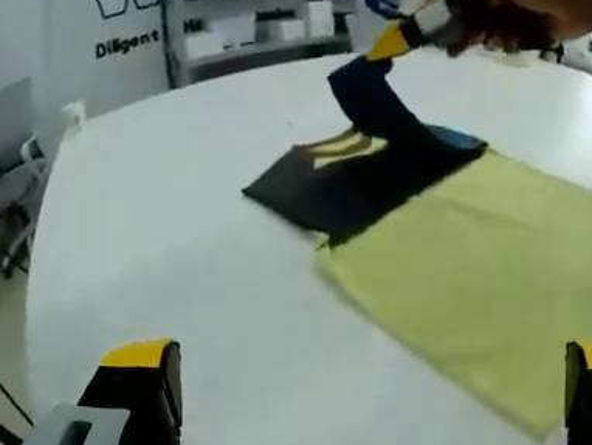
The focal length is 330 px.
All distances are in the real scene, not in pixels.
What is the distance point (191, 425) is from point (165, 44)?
2.68m

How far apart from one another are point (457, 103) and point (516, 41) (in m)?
0.47

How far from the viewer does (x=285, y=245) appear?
320 mm

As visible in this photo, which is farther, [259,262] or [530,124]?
[530,124]

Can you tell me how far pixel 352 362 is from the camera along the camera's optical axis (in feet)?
0.70

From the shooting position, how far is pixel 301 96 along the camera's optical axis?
73.0 cm

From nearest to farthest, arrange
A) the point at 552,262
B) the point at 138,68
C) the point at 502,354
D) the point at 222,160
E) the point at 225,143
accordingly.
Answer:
the point at 502,354 < the point at 552,262 < the point at 222,160 < the point at 225,143 < the point at 138,68

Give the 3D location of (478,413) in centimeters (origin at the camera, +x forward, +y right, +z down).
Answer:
(16.2, 10.7, 12.7)

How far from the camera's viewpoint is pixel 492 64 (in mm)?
1113

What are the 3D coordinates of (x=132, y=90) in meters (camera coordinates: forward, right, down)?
(2.201, -1.334, -0.958)

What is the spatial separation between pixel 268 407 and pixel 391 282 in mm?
142

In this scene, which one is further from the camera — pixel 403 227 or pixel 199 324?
pixel 403 227

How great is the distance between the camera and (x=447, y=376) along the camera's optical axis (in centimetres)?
19.0

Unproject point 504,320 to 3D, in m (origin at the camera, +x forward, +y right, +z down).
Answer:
(0.212, 0.157, 0.081)

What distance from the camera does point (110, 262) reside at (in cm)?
32.3

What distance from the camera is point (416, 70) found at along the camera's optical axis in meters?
0.94

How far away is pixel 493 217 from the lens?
31.2 cm

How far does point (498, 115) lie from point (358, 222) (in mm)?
493

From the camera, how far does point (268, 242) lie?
0.33 meters

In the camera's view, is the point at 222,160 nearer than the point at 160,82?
Yes

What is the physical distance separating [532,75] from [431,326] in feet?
4.27

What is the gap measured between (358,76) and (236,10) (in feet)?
8.72

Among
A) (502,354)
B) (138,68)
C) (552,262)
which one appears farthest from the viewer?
(138,68)
